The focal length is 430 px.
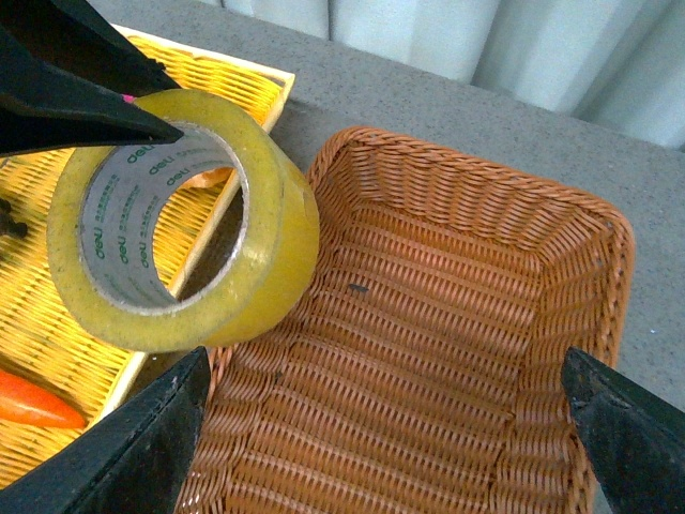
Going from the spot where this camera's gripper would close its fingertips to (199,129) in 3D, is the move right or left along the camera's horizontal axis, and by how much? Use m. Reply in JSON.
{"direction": "left", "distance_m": 0.068}

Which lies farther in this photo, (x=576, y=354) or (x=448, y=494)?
(x=448, y=494)

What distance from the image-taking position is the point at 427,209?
0.368 m

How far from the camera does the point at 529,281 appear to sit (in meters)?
0.345

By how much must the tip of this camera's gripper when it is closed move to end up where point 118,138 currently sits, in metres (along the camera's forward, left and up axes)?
(0.074, 0.100, 0.073)

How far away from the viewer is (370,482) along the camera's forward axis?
0.941 feet

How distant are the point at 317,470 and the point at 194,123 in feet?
0.768

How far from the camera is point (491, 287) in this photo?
34.5 cm

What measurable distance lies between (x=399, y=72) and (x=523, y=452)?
1.274 ft

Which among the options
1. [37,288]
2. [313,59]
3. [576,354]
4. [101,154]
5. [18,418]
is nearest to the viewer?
[576,354]

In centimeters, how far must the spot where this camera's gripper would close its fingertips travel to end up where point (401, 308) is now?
24.2

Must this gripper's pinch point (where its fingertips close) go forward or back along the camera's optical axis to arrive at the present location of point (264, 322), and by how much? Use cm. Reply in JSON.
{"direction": "forward", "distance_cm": 8.6}

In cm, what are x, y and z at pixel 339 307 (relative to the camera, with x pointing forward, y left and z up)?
(34.1, 0.3, -3.6)

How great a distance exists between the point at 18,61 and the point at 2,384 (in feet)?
0.878

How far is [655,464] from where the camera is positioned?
0.074 metres

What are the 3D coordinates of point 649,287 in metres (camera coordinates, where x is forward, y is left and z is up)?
(0.358, -0.259, -0.021)

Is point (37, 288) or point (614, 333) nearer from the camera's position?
point (614, 333)

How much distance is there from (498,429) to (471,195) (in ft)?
0.586

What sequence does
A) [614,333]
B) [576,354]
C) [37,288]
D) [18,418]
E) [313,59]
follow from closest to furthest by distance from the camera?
[576,354] → [614,333] → [18,418] → [37,288] → [313,59]

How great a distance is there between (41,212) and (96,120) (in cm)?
30.0

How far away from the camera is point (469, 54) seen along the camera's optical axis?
437 mm

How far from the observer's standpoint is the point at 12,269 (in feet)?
1.192

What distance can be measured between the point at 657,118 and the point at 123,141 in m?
0.470

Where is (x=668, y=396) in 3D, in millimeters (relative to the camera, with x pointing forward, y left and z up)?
(320, -246, -102)

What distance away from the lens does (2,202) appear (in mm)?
377

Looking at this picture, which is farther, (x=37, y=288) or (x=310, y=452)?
(x=37, y=288)

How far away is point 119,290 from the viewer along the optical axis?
0.592 feet
